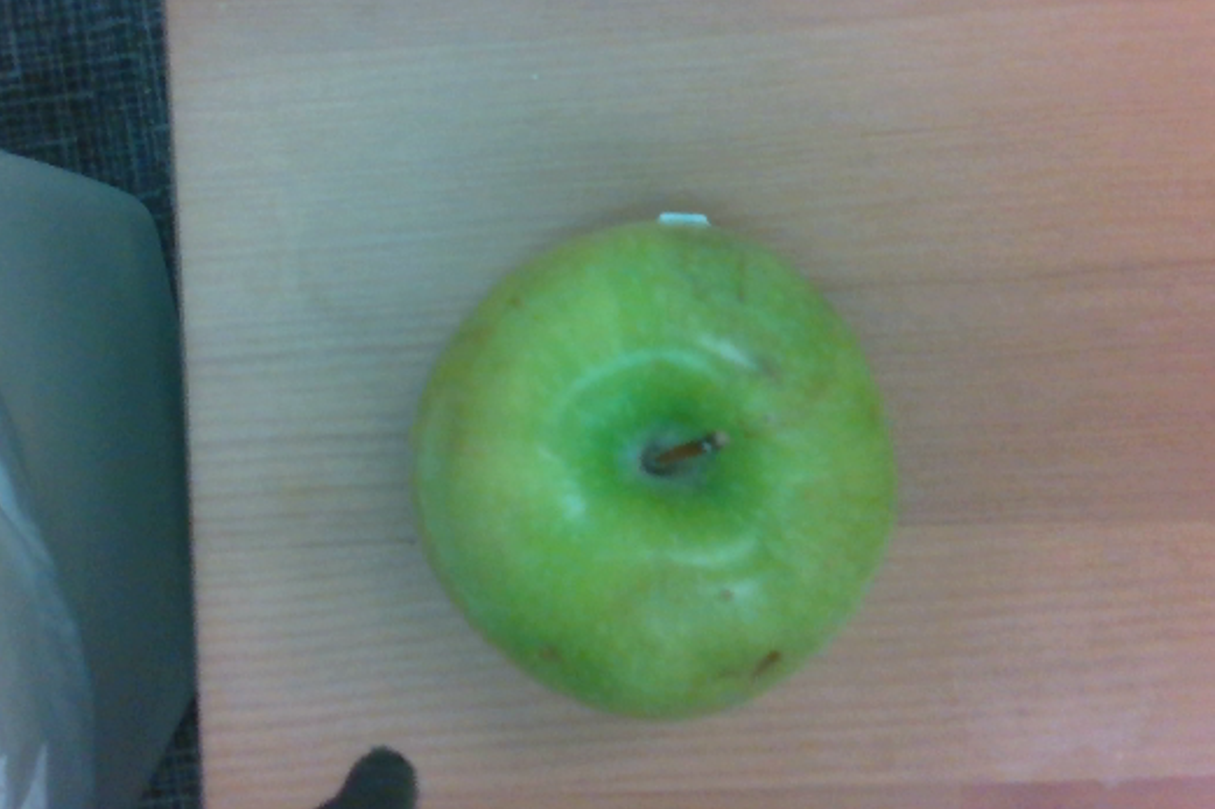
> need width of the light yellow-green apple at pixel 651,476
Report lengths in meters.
0.064 meters.
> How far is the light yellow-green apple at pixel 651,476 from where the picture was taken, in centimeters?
18.7 centimeters.
